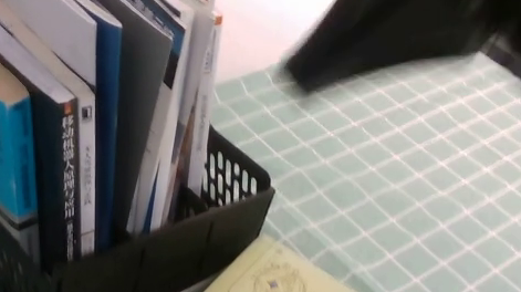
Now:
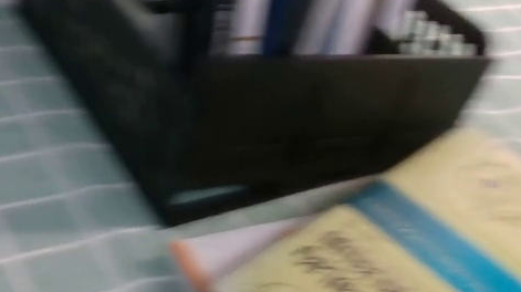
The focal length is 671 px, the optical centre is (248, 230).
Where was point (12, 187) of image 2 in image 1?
out of view
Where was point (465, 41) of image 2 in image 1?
[249, 176]
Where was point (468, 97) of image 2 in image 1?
[255, 219]
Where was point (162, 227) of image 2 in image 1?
out of view
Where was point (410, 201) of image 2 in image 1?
out of view
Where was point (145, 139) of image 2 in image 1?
out of view
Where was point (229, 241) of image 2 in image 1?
out of view
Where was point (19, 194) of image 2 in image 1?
out of view
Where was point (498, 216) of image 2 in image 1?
out of view
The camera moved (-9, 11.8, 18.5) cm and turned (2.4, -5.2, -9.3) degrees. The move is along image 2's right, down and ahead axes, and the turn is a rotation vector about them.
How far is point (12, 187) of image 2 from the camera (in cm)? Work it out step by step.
In image 1: out of view, so can't triangulate
Estimated depth ≈ 41.1 cm
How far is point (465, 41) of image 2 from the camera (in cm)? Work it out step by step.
In image 1: (249, 176)
Lens distortion: small
With the camera's turn undone = (249, 176) rotated by (-2.4, 5.2, 9.3) degrees = (316, 210)
Parallax in y = 210 − 41 = 169 px
Pixels from centre = 210 − 230 = -20 px
Depth = (focal length × move down − pixels from centre × move ahead) / parallax = (671 × 11.8 − (-20) × 18.5) / 169 = (7917.8 − (-370)) / 169 = 8287.8 / 169 = 49.0 cm
